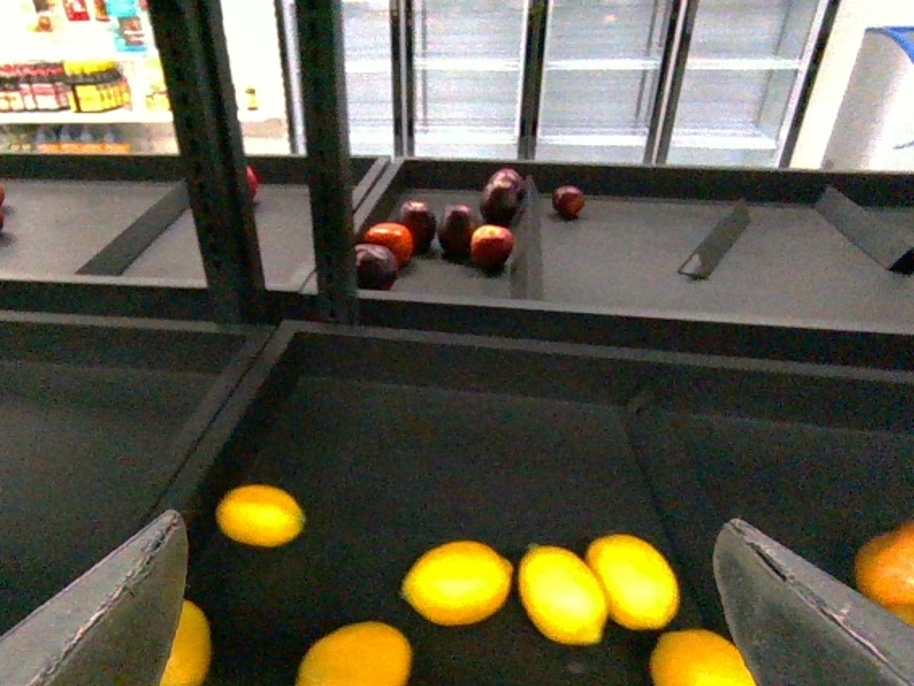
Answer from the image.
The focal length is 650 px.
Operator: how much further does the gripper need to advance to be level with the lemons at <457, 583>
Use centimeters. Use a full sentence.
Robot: Projected onto the approach axis, the distance from the fingertips to the lemons at <457, 583> comes to 29.5 cm.
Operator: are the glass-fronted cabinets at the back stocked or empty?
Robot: They look empty, with bare shelves.
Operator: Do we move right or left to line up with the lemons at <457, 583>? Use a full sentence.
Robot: Compared with the jaws, the lemons at <457, 583> are off to the right.
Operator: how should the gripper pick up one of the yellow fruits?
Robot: Close the fingers gently around its middle so the skin doesn't get bruised and it doesn't roll away.
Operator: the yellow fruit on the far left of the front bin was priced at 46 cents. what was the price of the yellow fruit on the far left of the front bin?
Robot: It was priced at 46 cents.
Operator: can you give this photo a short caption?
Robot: A gripper hovers over nearly empty black produce bins in a store, with a few bright yellow fruits scattered below.
